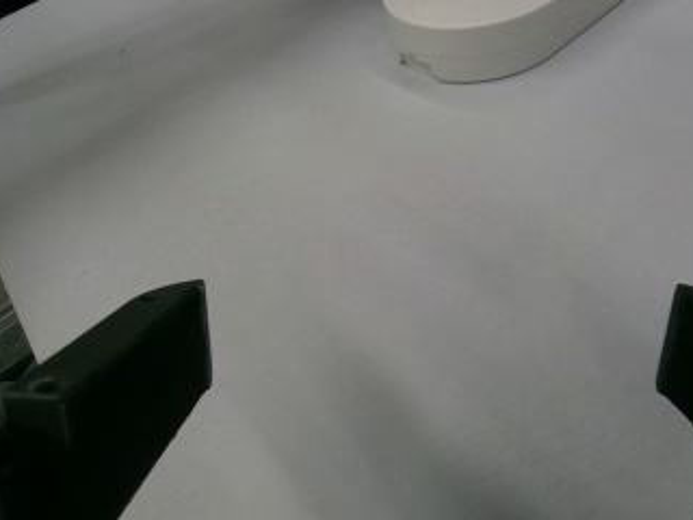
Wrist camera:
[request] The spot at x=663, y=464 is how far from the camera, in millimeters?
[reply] 118 mm
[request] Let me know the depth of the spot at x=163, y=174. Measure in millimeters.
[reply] 258 mm
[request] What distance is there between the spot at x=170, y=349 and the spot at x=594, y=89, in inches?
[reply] 8.2 in
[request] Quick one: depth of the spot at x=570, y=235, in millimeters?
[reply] 166 mm
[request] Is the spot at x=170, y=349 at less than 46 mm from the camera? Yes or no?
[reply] No
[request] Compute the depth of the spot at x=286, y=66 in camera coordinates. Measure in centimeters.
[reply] 28.8 cm
